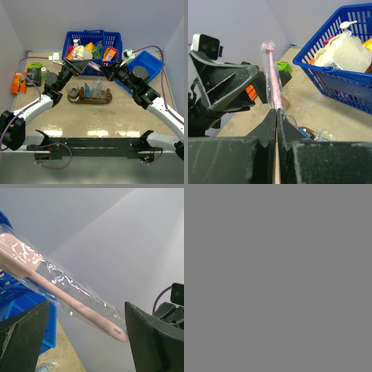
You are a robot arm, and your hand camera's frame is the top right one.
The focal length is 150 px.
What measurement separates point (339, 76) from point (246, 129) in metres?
0.48

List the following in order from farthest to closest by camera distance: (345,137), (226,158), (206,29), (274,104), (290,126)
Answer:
(206,29)
(345,137)
(274,104)
(290,126)
(226,158)

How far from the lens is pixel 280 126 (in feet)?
0.32

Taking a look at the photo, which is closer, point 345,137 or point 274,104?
point 274,104

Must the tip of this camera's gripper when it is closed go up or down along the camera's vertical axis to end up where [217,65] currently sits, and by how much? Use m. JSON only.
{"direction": "up", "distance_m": 0.057}

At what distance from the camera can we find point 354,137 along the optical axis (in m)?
0.44

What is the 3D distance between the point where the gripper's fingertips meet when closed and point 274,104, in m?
0.01

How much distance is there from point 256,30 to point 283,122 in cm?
76.7

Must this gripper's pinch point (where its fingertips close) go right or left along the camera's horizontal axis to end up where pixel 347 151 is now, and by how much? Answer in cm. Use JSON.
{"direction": "right", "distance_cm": 1.7}

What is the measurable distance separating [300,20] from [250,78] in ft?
2.16

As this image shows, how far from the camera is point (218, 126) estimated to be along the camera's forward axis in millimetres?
320

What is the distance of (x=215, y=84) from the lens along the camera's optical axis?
210 millimetres

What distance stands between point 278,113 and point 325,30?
467 mm

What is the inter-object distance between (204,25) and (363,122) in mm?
695

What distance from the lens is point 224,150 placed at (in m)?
0.03

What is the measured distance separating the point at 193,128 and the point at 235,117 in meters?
0.49

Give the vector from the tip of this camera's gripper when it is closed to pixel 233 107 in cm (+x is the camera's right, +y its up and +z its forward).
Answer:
(-6.7, -0.4, 7.6)

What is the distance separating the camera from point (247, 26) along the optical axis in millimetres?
745

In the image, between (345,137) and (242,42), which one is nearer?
(345,137)

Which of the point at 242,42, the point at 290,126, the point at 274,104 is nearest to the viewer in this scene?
the point at 290,126

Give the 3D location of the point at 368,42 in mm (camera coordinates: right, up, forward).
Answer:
(262, 145, 445)

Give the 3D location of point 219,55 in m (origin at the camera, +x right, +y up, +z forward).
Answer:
(-0.122, 0.073, 0.300)

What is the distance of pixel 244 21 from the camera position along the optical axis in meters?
0.73

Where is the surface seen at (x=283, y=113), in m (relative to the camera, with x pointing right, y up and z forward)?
(0.003, -0.018, 0.127)

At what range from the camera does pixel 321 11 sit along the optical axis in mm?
617

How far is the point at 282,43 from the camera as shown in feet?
3.00

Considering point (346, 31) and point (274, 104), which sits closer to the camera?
point (274, 104)
